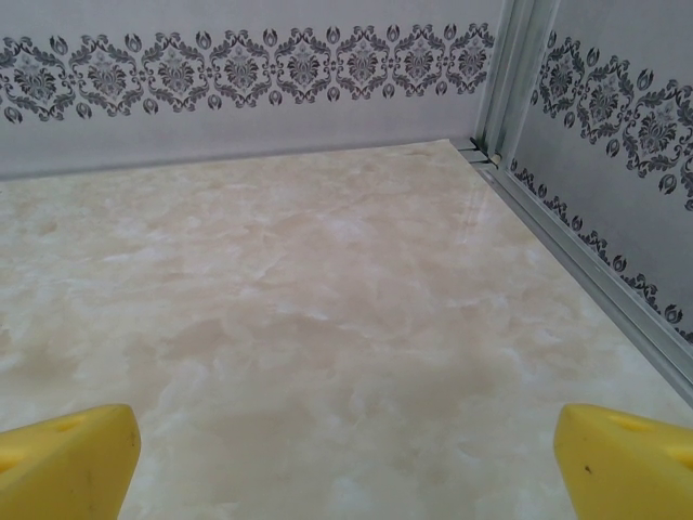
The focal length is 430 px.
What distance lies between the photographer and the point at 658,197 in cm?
29.7

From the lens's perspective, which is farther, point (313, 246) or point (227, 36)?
point (227, 36)

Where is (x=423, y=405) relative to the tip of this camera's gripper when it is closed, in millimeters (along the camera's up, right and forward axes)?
(-36, 38, 122)

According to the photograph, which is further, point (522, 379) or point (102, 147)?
point (102, 147)

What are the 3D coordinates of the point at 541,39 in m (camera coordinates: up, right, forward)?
(0.205, 0.178, 0.384)

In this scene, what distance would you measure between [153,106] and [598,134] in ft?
1.27

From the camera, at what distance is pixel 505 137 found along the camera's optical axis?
17.23 inches

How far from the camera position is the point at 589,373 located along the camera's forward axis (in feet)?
0.77

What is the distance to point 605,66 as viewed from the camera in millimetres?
324

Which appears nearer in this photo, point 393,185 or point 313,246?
point 313,246

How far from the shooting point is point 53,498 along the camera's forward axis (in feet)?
0.22

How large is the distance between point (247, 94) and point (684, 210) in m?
0.36

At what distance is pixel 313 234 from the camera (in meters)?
0.31

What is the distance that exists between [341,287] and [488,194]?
0.17 meters

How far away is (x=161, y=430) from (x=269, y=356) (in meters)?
0.06

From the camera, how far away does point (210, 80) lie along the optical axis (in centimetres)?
39.0

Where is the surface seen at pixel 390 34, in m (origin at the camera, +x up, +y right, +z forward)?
(0.216, 0.041, 0.397)

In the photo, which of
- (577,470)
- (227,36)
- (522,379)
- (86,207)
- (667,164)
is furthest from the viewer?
(227,36)

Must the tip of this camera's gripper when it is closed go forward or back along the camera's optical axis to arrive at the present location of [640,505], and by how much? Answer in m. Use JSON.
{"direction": "back", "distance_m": 0.025}

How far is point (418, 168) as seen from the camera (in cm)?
39.4

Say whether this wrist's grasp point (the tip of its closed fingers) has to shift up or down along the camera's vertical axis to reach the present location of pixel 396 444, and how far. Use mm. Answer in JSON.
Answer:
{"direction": "down", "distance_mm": 49}

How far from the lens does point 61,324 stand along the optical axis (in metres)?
0.24

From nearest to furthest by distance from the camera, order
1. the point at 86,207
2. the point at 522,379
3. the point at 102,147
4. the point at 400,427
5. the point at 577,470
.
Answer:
the point at 577,470, the point at 400,427, the point at 522,379, the point at 86,207, the point at 102,147

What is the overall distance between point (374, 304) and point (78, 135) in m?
0.33

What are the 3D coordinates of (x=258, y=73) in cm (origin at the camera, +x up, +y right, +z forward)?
(17.8, -8.2, 39.4)

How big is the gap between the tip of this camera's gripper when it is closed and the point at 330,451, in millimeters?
115

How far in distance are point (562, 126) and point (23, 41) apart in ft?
1.51
